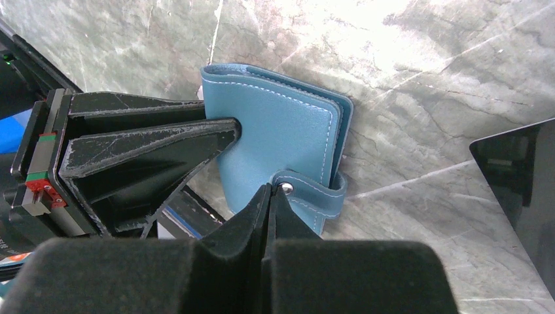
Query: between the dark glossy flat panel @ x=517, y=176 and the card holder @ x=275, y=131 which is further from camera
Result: the card holder
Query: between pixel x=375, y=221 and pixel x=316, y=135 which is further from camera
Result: pixel x=375, y=221
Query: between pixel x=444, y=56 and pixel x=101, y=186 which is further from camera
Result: pixel x=101, y=186
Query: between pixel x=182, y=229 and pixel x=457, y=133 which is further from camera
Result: pixel x=182, y=229
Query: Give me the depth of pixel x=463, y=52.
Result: 9.3 centimetres
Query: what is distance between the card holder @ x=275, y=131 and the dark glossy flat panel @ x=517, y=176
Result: 10.0 centimetres
